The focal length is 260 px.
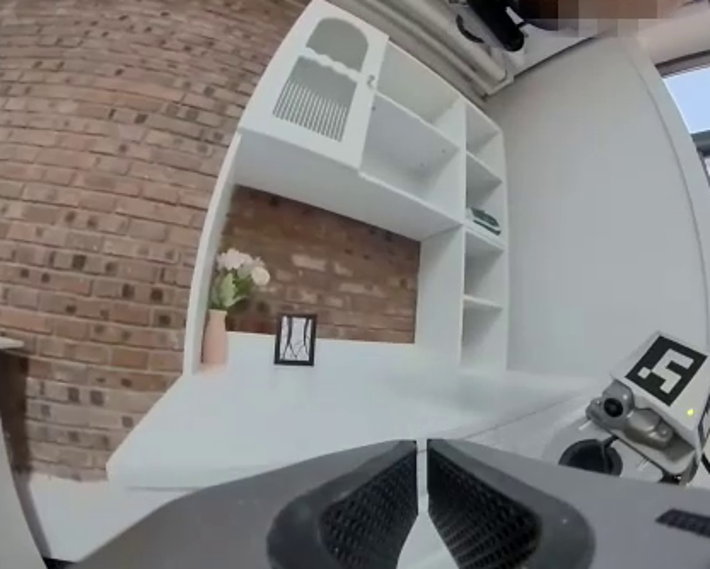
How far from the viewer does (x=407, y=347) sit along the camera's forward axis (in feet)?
3.072

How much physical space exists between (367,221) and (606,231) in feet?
3.571

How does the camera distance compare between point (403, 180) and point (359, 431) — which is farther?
point (403, 180)

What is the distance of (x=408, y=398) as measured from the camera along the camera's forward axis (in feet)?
1.325

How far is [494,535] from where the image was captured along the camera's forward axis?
47 millimetres

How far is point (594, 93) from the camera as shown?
89.1cm

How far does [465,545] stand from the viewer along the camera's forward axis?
0.057m

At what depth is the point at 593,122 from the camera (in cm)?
90.4

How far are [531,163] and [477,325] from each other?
1061mm

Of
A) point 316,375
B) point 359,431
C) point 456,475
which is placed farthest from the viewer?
point 316,375

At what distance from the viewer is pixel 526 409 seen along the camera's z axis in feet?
1.073

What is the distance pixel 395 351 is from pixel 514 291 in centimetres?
80.7

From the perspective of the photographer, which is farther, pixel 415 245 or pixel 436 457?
pixel 415 245

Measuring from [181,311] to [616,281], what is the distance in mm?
1640

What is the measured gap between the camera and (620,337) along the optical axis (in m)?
0.708

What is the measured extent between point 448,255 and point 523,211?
0.765 metres

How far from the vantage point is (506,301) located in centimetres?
93.7

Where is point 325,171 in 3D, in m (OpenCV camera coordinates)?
(-0.089, -0.306, 0.698)

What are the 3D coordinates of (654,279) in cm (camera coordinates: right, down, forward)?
(119.9, -5.5, 61.4)

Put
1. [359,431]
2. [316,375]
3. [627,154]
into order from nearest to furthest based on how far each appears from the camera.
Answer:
[359,431] < [316,375] < [627,154]

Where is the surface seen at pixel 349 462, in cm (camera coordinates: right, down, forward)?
(-0.5, 6.3, 8.2)

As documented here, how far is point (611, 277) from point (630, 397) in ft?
3.680

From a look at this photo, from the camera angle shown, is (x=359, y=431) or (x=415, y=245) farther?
(x=415, y=245)
